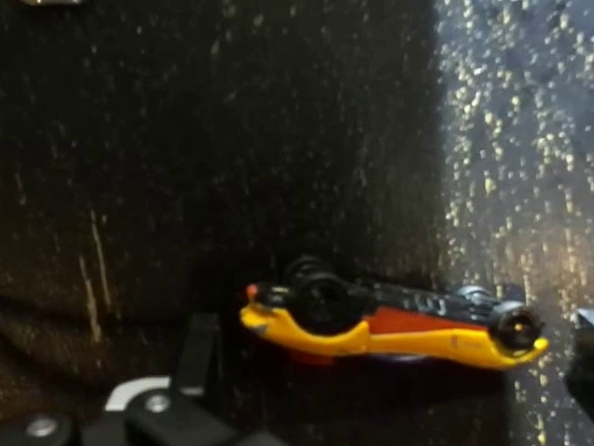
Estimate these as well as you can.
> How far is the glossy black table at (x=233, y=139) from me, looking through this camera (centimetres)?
16.8 cm.
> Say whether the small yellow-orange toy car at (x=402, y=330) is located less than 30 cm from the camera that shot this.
Yep.
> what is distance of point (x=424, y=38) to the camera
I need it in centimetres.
17.0 cm.
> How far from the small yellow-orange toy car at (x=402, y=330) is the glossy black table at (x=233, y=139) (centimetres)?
6.4 cm.
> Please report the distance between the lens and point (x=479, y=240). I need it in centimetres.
17.5 cm.
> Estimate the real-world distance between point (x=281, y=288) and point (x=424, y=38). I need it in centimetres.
7.4 cm.
